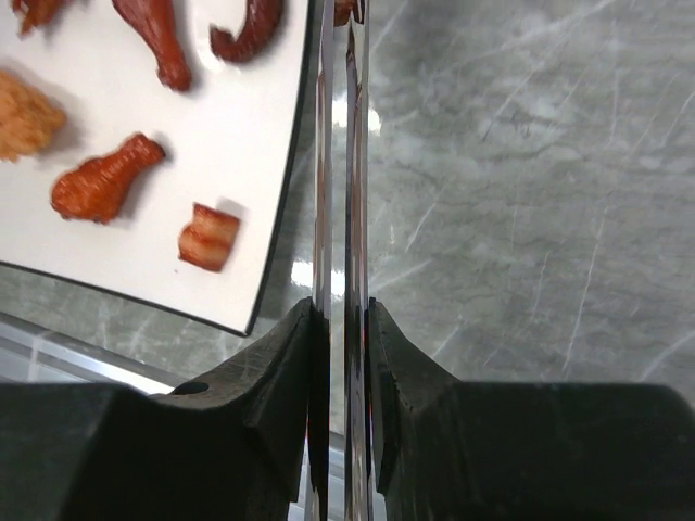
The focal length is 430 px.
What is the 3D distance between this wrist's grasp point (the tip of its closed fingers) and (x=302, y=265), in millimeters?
107

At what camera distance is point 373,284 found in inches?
9.64

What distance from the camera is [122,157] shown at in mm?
241

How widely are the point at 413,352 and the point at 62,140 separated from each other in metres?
0.276

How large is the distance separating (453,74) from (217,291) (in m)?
0.177

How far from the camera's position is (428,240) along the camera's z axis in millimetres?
236

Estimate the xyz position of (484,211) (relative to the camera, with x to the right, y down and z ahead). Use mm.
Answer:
(69, -25, 228)

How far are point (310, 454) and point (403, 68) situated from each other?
0.639ft

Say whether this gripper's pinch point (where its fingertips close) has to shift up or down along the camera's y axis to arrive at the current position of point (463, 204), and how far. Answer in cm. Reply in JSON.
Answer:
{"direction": "up", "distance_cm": 4.7}

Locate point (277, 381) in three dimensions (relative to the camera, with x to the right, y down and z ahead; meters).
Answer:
(-0.015, 0.023, 0.080)

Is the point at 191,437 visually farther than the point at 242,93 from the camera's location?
No

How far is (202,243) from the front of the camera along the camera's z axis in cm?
22.8

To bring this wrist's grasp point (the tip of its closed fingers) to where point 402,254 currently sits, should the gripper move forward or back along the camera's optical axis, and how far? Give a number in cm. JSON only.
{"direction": "forward", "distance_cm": 9.0}

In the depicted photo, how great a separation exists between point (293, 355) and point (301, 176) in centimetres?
16.6

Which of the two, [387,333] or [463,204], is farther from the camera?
[463,204]

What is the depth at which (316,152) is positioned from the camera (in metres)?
0.229

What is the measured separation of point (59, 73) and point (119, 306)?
150mm

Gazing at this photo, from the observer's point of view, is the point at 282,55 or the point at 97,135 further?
the point at 97,135

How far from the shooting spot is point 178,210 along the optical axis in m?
0.253

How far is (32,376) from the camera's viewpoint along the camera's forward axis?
30.4 cm

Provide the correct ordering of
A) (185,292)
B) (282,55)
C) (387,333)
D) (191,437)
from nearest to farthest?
(191,437) → (387,333) → (282,55) → (185,292)

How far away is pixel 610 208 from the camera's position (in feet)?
0.706

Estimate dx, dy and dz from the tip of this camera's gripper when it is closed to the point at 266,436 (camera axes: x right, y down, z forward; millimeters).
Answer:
(-8, 8, -86)

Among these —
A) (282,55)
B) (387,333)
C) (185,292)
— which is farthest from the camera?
(185,292)

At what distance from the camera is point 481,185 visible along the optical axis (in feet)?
0.744

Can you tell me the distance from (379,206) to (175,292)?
13.2 centimetres

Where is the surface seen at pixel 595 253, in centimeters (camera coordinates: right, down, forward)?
(12.4, -0.2, 21.9)
